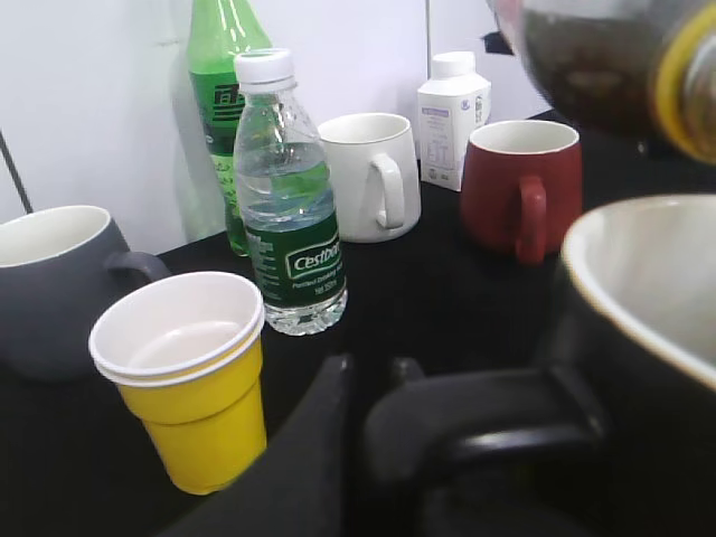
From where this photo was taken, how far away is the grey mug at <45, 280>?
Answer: 29.8 cm.
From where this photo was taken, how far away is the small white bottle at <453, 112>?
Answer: 50.8 cm.
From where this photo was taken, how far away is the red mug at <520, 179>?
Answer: 37.6 cm.
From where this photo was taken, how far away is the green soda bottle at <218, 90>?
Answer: 37.0 cm.
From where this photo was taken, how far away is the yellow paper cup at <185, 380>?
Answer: 21.2 cm.
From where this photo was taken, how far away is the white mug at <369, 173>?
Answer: 42.6 cm.
